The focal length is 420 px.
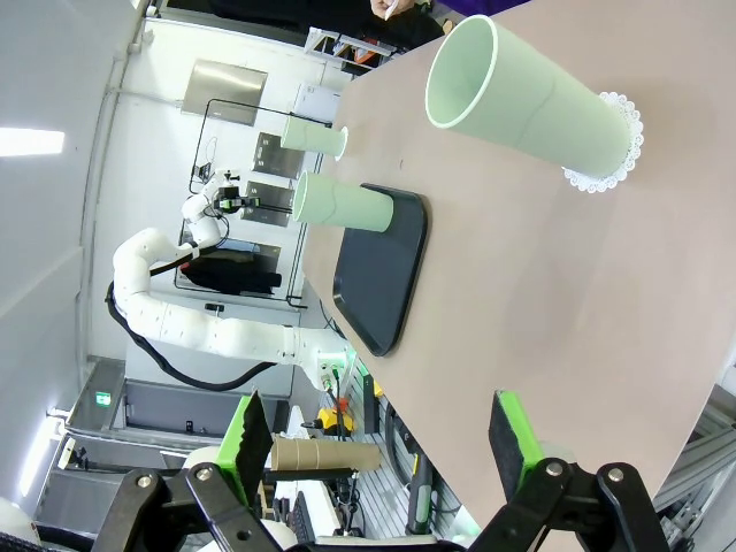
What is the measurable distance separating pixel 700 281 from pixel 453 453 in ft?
1.09

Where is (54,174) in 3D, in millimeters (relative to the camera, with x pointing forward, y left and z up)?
(2652, 2631, 963)

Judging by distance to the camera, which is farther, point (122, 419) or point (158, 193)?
point (122, 419)

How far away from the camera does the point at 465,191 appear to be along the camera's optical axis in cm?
51.5

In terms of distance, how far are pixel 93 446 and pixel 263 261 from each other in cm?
266.5

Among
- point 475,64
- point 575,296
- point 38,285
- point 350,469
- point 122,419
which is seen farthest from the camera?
point 122,419

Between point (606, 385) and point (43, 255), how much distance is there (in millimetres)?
3865

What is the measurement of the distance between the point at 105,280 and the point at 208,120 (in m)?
2.07

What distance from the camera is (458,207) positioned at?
1.718 feet

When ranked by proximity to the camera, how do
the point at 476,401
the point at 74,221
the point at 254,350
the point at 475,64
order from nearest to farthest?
the point at 475,64
the point at 476,401
the point at 254,350
the point at 74,221

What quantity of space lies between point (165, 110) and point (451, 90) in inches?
174.43

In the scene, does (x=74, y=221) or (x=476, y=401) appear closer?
(x=476, y=401)

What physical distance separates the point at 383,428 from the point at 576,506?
903 millimetres

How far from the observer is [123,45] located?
3.22 meters

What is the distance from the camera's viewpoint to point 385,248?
2.311ft

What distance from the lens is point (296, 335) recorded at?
1.16 meters

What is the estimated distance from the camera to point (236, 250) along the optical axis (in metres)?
4.34

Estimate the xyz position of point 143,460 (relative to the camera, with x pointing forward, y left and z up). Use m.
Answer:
(3.310, 2.164, -1.614)

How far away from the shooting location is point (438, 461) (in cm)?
48.1

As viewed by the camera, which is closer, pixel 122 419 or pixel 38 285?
pixel 38 285

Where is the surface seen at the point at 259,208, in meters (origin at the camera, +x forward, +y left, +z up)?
(4.307, 1.204, 0.874)

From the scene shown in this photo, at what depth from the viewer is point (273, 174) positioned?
4240 millimetres

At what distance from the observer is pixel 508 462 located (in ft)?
0.36
